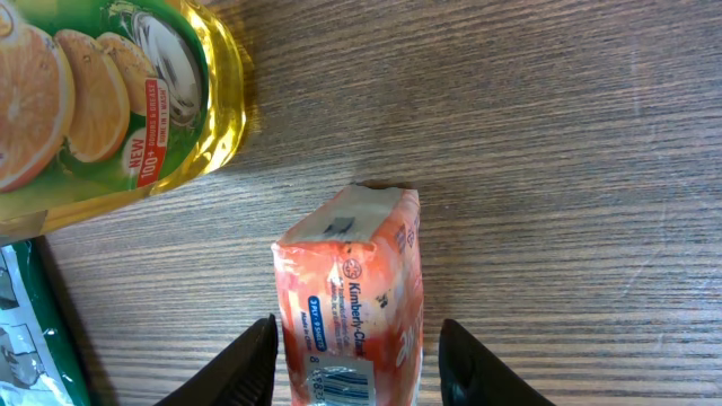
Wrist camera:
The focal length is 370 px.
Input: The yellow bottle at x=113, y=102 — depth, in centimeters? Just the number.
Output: 7.9
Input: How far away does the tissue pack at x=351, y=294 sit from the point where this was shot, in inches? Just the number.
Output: 2.9
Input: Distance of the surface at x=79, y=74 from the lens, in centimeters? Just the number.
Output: 7.2
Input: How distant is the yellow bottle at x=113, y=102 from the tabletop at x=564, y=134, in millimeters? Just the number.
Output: 116
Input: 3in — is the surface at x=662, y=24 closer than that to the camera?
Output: no
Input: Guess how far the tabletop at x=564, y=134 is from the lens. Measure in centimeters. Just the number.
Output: 10.4
